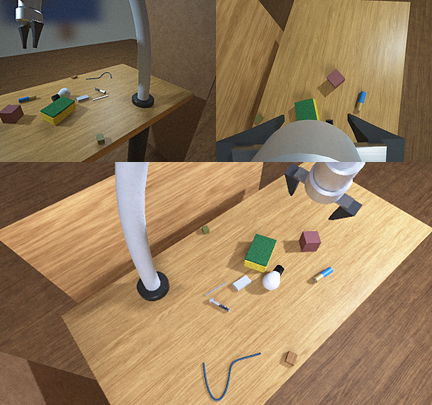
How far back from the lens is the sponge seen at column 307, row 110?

356 mm

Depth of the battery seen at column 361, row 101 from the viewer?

355 mm

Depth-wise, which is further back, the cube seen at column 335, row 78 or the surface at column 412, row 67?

The surface at column 412, row 67

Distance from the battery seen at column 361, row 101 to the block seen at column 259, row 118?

380 mm

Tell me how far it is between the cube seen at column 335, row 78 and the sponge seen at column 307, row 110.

144 mm

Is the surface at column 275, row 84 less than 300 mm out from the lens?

Nope

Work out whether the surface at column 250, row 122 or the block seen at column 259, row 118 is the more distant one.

The surface at column 250, row 122

